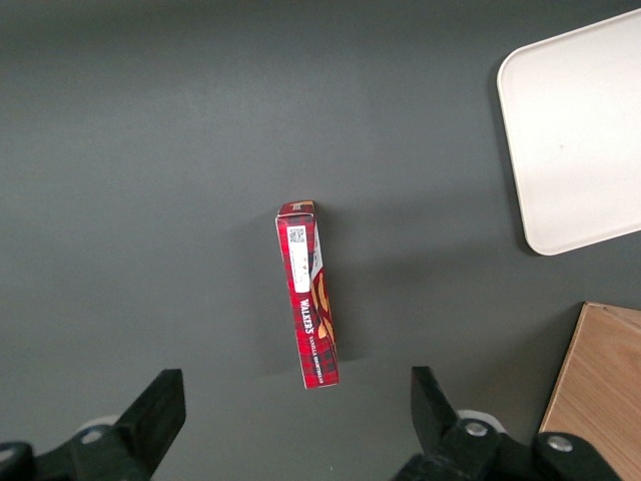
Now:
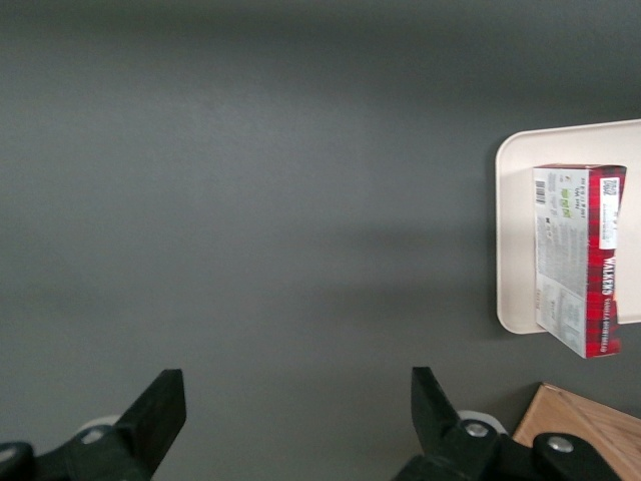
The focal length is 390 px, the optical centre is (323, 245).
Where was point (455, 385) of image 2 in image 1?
[497, 319]
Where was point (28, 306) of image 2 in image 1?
[76, 320]
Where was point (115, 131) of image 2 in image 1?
[120, 136]
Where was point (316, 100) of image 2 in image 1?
[306, 63]
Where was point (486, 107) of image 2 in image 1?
[477, 33]
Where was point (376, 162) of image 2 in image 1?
[377, 113]
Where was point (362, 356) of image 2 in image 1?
[400, 308]
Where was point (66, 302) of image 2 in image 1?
[110, 309]
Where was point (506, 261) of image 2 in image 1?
[526, 185]
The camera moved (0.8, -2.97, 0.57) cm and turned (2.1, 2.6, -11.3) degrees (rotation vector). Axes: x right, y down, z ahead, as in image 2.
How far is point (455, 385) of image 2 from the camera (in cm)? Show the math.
In image 1: (497, 319)
Lens distortion: small
Without the rotation = (497, 319) rotated by (-2.1, -2.6, 11.3) degrees = (459, 363)
Parallax in y = 363 - 385 = -22 px
Pixels from centre = 363 - 245 = 118 px
Depth = (focal length · move down - pixels from centre · move ahead) / parallax = (390 · (-2.97) - 118 · 0.57) / (-22) = (-1158.3 - 67.26) / (-22) = -1225.56 / (-22) = 55.7 cm
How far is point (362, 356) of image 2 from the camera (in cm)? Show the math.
In image 1: (400, 308)
Lens distortion: small
Without the rotation = (400, 308) rotated by (-2.1, -2.6, 11.3) degrees = (367, 334)
Parallax in y = 334 - 356 = -22 px
Pixels from centre = 334 - 245 = 89 px
Depth = (focal length · move down - pixels from centre · move ahead) / parallax = (390 · (-2.97) - 89 · 0.57) / (-22) = (-1158.3 - 50.73) / (-22) = -1209.03 / (-22) = 55.0 cm
